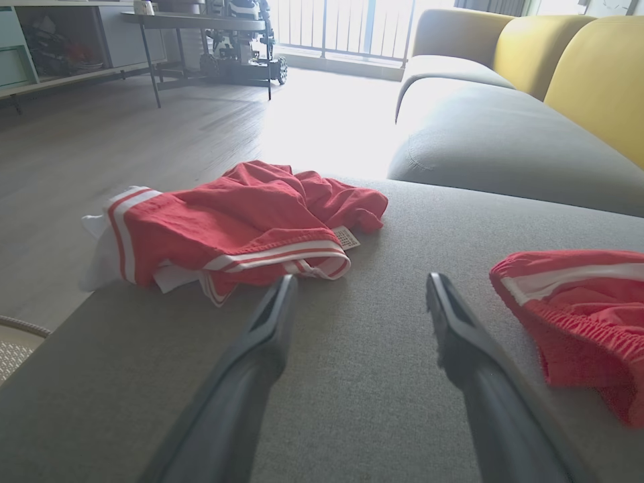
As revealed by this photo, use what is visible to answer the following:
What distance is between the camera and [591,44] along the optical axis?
1.05 metres

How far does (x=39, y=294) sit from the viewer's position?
783mm

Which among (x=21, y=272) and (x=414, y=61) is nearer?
(x=21, y=272)

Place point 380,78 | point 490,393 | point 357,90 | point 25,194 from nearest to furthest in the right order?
point 490,393, point 25,194, point 357,90, point 380,78

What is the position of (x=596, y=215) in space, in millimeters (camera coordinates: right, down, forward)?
(352, -35, 382)

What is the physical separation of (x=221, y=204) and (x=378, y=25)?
3.96 metres

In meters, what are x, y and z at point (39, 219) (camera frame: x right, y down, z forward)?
(-0.824, -0.065, 1.028)

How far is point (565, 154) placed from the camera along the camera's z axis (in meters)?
0.62

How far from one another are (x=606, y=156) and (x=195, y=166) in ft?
4.41

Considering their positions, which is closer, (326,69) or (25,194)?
(25,194)

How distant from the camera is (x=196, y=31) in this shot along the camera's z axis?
2742mm

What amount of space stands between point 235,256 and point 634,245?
0.40 meters

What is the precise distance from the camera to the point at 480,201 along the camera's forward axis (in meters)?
0.40

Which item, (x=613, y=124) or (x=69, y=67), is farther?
(x=69, y=67)

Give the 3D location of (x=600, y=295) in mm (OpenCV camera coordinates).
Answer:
(184, 36, 195)

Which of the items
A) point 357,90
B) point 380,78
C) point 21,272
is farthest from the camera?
point 380,78

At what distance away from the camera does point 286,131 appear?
183.3 centimetres

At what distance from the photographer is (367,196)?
12.87 inches

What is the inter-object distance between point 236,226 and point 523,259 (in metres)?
0.21

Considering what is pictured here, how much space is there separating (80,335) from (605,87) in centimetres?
135.0

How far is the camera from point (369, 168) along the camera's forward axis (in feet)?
4.86

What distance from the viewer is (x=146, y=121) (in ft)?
5.89

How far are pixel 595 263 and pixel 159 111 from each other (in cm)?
218.3
